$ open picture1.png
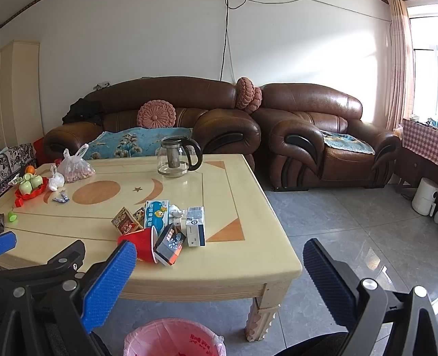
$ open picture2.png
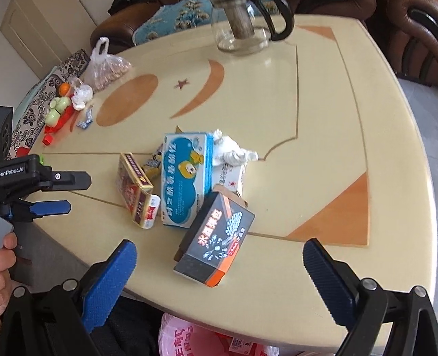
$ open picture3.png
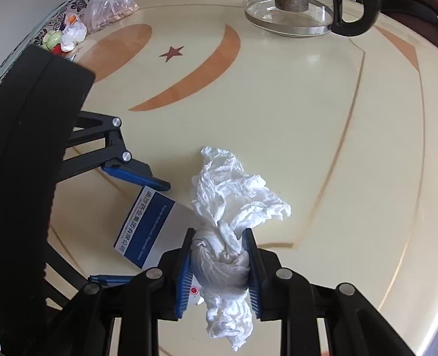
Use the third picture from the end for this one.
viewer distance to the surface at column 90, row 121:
1.67 meters
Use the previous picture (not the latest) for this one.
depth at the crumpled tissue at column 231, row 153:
0.24 meters
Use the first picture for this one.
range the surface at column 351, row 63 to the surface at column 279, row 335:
2.90 meters
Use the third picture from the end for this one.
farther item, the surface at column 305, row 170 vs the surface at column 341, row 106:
the surface at column 341, row 106
